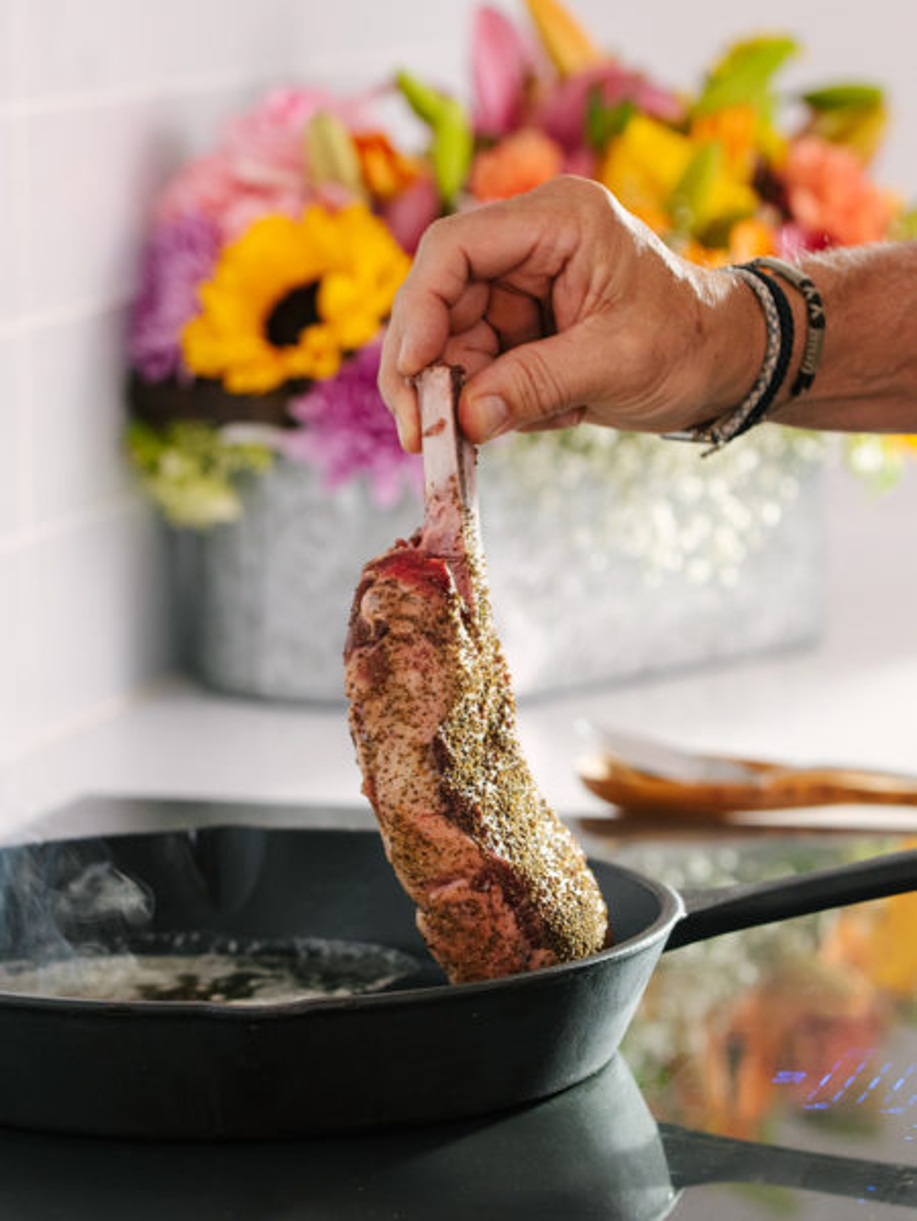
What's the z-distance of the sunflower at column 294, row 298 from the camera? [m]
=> Somewhere near 1.692 meters.
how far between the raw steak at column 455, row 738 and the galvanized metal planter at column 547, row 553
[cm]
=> Just about 68.5 centimeters.
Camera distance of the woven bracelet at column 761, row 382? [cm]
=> Somewhere near 123.8 centimeters.
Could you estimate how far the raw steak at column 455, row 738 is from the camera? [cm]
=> Roughly 106.6 centimeters.
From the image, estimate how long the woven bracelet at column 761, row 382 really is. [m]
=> About 0.071 meters.
